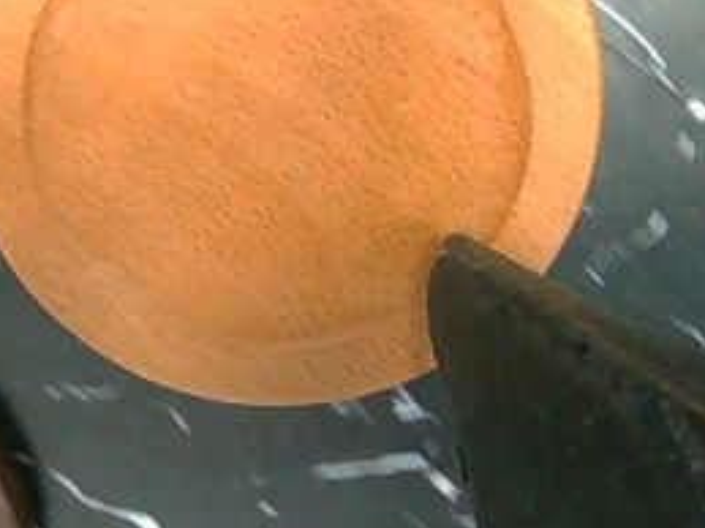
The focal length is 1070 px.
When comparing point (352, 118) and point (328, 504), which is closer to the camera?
point (352, 118)

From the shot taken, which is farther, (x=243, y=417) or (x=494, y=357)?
(x=243, y=417)

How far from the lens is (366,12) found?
0.142m

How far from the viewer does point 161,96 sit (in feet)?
0.478

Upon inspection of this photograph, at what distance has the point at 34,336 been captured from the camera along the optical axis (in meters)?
0.167

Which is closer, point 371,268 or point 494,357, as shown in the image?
point 494,357

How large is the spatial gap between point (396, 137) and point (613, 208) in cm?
3.6

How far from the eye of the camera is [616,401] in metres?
0.100

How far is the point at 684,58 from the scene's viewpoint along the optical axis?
0.156 m

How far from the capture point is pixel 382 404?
17.5 cm

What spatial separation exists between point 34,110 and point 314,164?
4.0 centimetres

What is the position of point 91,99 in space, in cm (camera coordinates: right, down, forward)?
(-3.6, -2.3, 14.5)

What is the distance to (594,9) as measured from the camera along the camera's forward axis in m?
0.143

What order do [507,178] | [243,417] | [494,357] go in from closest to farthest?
1. [494,357]
2. [507,178]
3. [243,417]

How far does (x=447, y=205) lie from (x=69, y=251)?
0.054 meters

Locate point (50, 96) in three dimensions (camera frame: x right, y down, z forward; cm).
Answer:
(-4.2, -2.3, 14.5)

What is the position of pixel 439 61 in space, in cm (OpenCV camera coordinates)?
(1.1, -2.7, 14.5)

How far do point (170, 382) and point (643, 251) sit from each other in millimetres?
72

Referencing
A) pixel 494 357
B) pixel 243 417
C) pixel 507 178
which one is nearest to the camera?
pixel 494 357

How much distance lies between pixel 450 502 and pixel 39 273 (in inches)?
3.00

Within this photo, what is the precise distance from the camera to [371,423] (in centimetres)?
17.7

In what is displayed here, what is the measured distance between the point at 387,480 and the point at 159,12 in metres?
0.085

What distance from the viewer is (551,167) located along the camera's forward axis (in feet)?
0.493
